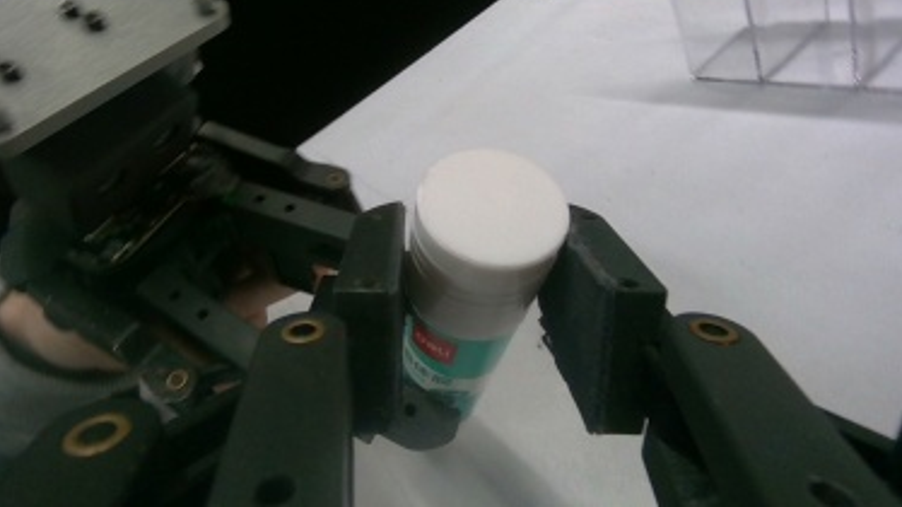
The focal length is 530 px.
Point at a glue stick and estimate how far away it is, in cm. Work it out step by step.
Position in the image: (488, 235)
Edge pixels: (408, 241), (527, 305)
Span in pixels = sqrt((527 - 408)^2 + (305 - 241)^2) = 135 px
Physical span ≈ 2.3 cm
Depth = focal length * physical span / span in pixels = 530 * 2.3 / 135 = 9.0 cm
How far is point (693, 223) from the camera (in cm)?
21.8
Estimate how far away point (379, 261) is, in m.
0.081
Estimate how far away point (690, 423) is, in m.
0.061
